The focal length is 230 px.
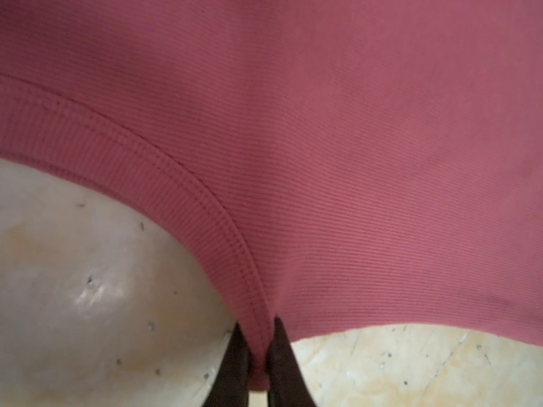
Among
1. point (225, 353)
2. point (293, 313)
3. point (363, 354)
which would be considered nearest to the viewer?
point (225, 353)

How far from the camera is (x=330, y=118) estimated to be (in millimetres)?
99

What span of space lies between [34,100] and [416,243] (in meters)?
0.162

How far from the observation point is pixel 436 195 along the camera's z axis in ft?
0.400

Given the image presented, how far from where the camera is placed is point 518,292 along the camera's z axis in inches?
5.96

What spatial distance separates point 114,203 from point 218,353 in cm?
7.2

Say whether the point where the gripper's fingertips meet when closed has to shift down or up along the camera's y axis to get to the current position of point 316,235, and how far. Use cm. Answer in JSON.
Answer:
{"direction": "up", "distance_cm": 3.7}

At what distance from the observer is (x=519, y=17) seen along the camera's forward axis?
0.126 meters

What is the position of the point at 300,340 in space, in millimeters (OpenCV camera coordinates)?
(13, 58, 105)

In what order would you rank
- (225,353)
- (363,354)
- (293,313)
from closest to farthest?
(225,353)
(293,313)
(363,354)

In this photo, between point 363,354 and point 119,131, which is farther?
point 363,354

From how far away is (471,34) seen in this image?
0.115m

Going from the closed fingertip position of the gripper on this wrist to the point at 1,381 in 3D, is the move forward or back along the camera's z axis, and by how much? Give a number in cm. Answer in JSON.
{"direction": "back", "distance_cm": 2.1}

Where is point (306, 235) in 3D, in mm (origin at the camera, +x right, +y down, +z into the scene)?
(15, 13, 98)

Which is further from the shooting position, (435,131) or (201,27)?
(435,131)

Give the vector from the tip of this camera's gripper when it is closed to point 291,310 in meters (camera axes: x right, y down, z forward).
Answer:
(0.015, -0.006, 0.007)

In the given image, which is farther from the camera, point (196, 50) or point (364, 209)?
point (364, 209)

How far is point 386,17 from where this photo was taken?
105 millimetres

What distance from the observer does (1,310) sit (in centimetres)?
7.1

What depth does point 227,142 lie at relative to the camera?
8.5cm

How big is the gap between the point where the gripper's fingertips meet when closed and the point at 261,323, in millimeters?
16

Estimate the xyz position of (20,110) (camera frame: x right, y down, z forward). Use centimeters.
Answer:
(-7.4, -2.6, 6.3)

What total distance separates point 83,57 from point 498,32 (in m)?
0.183

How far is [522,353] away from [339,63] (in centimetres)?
22.6

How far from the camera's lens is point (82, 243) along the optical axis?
0.077 m

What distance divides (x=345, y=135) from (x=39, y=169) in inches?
4.41

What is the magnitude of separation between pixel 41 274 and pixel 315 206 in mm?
103
